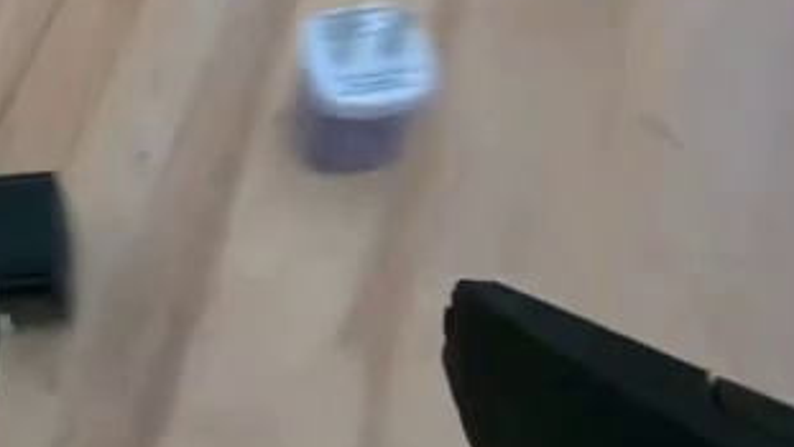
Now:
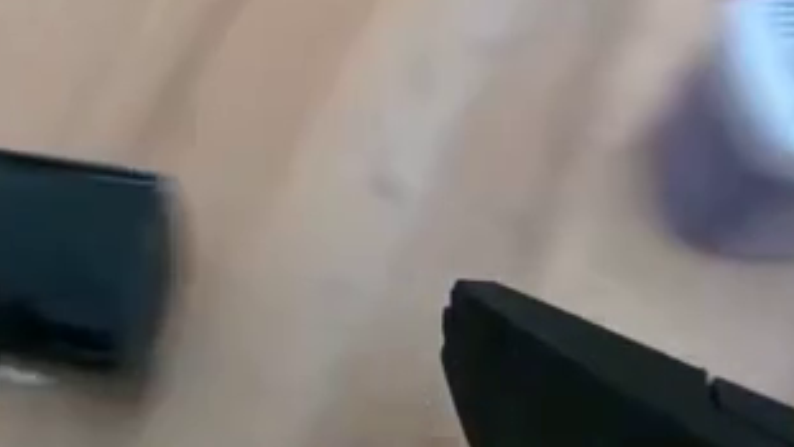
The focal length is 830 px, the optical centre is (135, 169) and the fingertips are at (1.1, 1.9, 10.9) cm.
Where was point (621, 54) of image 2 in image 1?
[275, 61]
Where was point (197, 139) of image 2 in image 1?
[15, 144]
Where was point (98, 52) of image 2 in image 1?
out of view
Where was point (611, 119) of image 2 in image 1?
[272, 101]
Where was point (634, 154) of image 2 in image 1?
[285, 119]
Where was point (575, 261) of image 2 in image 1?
[255, 189]
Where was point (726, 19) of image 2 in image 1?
[301, 34]
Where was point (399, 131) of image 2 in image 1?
[145, 123]
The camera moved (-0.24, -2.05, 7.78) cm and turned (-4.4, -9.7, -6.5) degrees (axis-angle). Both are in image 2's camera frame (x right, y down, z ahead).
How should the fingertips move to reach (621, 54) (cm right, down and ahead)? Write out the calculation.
Same point in image 1: (275, 61)
Lens distortion: small
Corrected for the turn = (275, 61) rotated by (4.4, 9.7, 6.5) degrees = (444, 15)
Disparity in x = 444 - 621 = -177 px
Pixels from centre = 444 - 135 = 309 px
Depth = (focal length × move right - pixels from centre × move ahead) / disparity = (830 × (-0.24) - 309 × 7.78) / (-177) = (-199.2 - 2404.02) / (-177) = -2603.22 / (-177) = 14.7 cm
Right of the camera = (x - centre x) × depth / focal length = (621 - 135) × 14.7 / 830 = 8.6 cm
Down from the camera = (y - centre y) × depth / focal length = (54 - 169) × 14.7 / 830 = -2.0 cm
From the fingertips = (right, down, depth) - fingertips = (8.6, -2.0, 14.7) - (1.1, 1.9, 10.9) = (7.5, -3.9, 3.8) cm
Is that point where the fingertips would close? no
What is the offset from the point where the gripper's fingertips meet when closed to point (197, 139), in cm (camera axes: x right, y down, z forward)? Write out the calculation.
Same point in image 1: (15, 144)
Lens distortion: small
Corrected for the turn = (15, 144) rotated by (4.4, 9.7, 6.5) degrees = (163, 75)
Disparity in y = 75 - 139 = -64 px
Pixels from centre = 75 - 169 = -94 px
Depth = (focal length × move down - pixels from centre × move ahead) / disparity = (830 × (-2.05) - (-94) × 7.78) / (-64) = (-1701.5 - (-731.32)) / (-64) = -970.18 / (-64) = 15.2 cm
Right of the camera = (x - centre x) × depth / focal length = (197 - 135) × 15.2 / 830 = 1.1 cm
Down from the camera = (y - centre y) × depth / focal length = (139 - 169) × 15.2 / 830 = -0.5 cm
From the fingertips = (right, down, depth) - fingertips = (1.1, -0.5, 15.2) - (1.1, 1.9, 10.9) = (0.0, -2.4, 4.3) cm
Is that point where the fingertips would close? no
